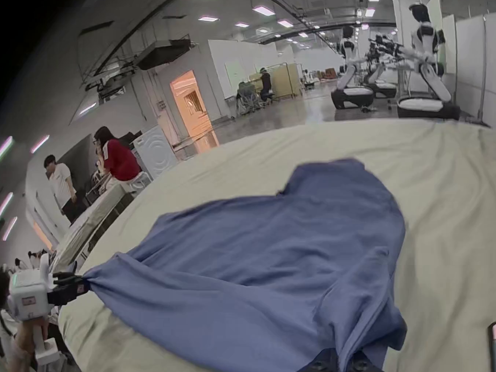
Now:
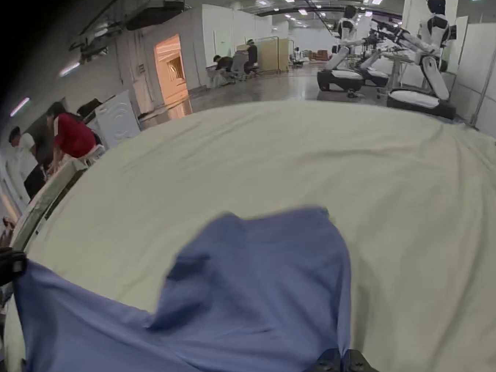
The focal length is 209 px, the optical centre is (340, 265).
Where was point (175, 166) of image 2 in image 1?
[254, 168]
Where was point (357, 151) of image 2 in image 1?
[371, 149]
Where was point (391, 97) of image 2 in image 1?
[400, 107]
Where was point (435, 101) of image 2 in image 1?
[439, 104]
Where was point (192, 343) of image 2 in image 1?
[301, 220]
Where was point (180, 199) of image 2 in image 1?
[270, 181]
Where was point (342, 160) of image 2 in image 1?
[363, 155]
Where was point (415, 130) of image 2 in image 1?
[411, 131]
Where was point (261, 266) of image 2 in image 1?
[332, 192]
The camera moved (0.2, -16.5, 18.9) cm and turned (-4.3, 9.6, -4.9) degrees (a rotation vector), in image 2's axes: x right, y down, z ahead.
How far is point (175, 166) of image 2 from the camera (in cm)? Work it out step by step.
Same point in image 1: (254, 168)
Lens distortion: too large to triangulate
Estimated depth ≈ 29.4 cm
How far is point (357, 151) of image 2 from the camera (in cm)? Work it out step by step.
Same point in image 1: (371, 149)
Lens distortion: too large to triangulate
Estimated depth ≈ 32.4 cm
